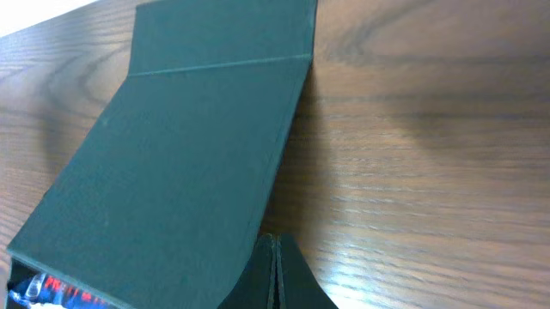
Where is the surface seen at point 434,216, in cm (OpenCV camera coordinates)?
(8.9, 3.5, 15.2)

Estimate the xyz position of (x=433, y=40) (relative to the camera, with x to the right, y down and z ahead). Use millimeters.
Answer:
(92, -65, 158)

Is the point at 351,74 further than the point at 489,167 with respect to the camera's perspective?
Yes

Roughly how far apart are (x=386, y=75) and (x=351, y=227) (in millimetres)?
95

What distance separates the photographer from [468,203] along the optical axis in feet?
0.475

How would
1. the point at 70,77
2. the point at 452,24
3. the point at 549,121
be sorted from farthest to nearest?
the point at 70,77 → the point at 452,24 → the point at 549,121

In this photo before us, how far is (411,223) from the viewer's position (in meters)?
0.157

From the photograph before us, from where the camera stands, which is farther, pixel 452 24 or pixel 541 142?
pixel 452 24

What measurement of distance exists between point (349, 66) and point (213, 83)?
10.1 centimetres

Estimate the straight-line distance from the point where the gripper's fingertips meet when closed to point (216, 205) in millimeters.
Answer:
64

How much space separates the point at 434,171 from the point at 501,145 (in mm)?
33

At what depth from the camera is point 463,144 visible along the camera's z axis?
14.8 centimetres

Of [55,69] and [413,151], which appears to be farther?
[55,69]

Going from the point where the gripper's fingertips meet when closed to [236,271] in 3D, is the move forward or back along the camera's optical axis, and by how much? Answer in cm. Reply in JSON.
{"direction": "forward", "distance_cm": 3.1}

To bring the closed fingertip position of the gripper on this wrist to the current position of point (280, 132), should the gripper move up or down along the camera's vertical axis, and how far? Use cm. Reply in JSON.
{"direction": "up", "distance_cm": 4.7}

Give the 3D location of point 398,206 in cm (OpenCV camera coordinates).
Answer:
(7.3, 3.1, 16.0)

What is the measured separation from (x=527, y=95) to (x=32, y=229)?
322 mm

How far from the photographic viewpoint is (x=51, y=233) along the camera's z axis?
192 mm

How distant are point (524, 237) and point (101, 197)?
0.248 meters

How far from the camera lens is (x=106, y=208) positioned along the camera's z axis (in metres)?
0.185

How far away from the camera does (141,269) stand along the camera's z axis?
14.6 centimetres

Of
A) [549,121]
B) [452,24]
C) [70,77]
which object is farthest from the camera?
[70,77]

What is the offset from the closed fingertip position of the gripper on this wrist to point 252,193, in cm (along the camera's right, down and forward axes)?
(-1.0, -1.4, 5.2)

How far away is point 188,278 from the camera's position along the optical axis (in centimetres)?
13.3

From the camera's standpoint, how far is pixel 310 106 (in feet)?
0.622

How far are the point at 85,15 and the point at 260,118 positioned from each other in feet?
0.994

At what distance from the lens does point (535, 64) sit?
0.137m
